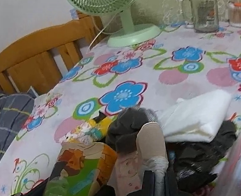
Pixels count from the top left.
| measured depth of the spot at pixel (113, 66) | 0.442 m |
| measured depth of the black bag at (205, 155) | 0.130 m |
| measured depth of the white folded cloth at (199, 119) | 0.143 m |
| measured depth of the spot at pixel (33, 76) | 0.953 m |
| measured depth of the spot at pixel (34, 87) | 1.002 m |
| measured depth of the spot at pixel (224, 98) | 0.163 m |
